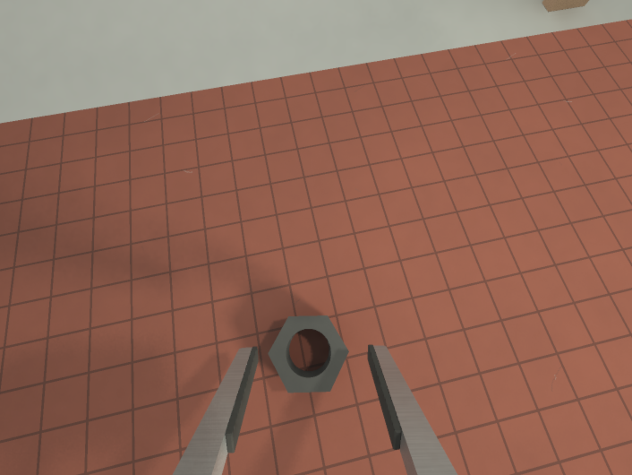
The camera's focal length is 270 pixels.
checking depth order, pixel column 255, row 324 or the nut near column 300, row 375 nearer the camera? The nut near column 300, row 375, by the look of it.
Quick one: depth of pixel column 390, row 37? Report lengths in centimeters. 123.0 centimeters.
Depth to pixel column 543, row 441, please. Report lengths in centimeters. Somewhere near 15.5 centimeters.
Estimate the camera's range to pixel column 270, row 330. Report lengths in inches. It's roughly 6.7 inches from the lens.
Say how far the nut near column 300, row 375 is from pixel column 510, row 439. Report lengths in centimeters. 12.6 centimeters or so.
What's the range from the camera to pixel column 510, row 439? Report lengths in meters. It's roughly 0.155 meters from the lens.
